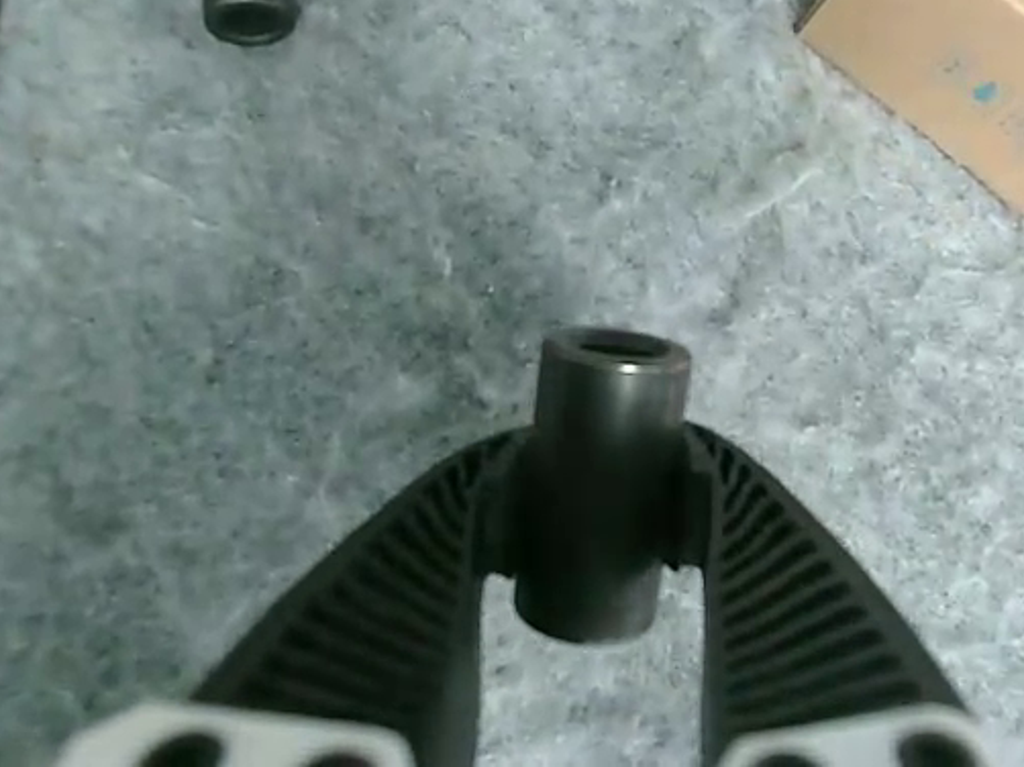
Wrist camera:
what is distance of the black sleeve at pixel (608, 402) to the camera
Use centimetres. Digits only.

11.1

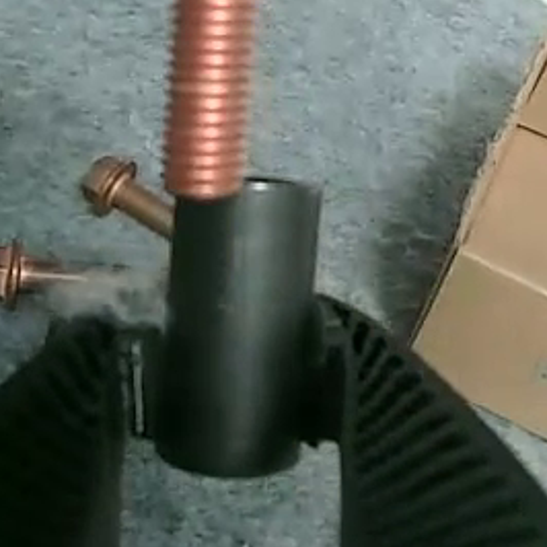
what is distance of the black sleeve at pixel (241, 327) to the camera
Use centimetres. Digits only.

10.6

